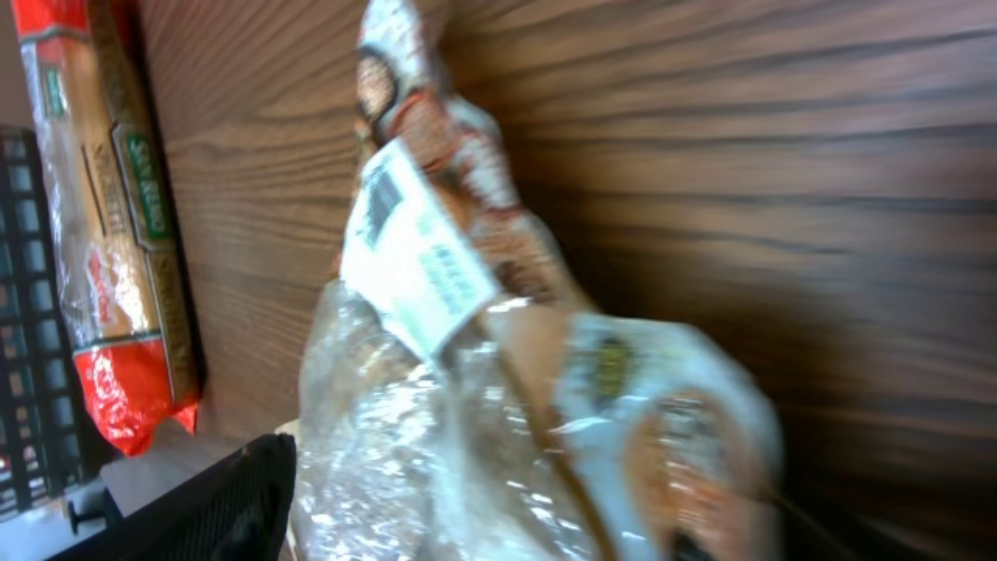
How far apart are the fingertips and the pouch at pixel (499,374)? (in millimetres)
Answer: 19 mm.
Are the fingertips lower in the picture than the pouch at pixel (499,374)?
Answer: Yes.
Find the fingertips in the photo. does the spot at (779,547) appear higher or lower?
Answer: Lower.
